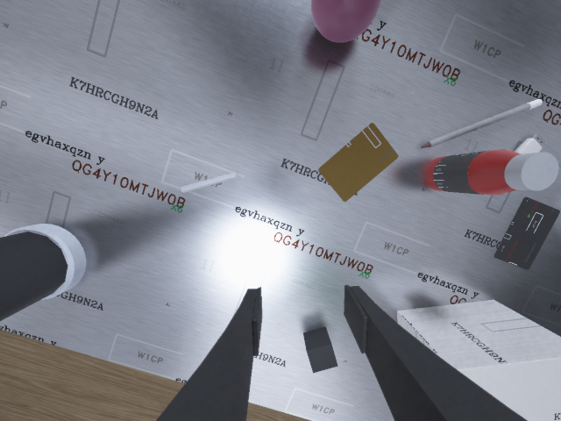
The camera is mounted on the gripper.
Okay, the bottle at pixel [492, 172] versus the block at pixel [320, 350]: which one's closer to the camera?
the bottle
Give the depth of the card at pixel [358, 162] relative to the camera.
about 10.8 inches
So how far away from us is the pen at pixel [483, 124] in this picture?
about 10.4 inches
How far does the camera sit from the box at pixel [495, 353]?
about 8.8 inches
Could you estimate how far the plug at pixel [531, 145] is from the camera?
about 10.5 inches
